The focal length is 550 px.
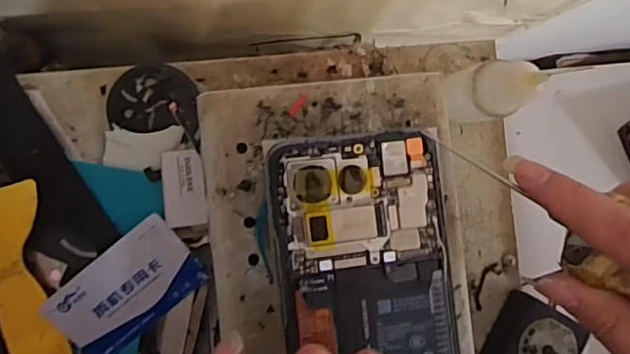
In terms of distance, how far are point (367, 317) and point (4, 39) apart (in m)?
0.34

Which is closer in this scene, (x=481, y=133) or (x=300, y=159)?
(x=300, y=159)

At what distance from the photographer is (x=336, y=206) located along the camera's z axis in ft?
0.76

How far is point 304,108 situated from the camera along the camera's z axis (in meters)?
0.29

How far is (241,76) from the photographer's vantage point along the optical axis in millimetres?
363

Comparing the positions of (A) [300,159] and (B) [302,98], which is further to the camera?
(B) [302,98]

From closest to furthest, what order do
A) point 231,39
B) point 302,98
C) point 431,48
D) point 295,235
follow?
point 295,235, point 302,98, point 431,48, point 231,39

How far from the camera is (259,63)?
1.192 feet

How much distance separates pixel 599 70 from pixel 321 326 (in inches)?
31.53

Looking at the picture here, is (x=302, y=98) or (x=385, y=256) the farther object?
(x=302, y=98)

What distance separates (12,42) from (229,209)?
0.25 meters

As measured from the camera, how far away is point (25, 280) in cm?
32.3

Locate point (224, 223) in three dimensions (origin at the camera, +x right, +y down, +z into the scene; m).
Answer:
(-0.047, 0.024, 0.289)

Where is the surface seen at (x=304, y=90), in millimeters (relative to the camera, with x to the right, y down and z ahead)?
(-6, -47, 292)

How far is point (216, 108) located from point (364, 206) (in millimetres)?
104

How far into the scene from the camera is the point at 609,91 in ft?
2.78

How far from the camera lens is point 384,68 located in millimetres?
374

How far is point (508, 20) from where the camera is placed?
0.59 meters

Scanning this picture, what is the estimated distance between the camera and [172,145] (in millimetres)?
346

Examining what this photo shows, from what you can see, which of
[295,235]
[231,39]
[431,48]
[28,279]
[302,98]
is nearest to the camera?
[295,235]

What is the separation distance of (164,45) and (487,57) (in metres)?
0.29

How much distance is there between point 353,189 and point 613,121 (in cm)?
77.0

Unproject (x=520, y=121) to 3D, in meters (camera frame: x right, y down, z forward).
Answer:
(0.336, -0.092, 0.894)
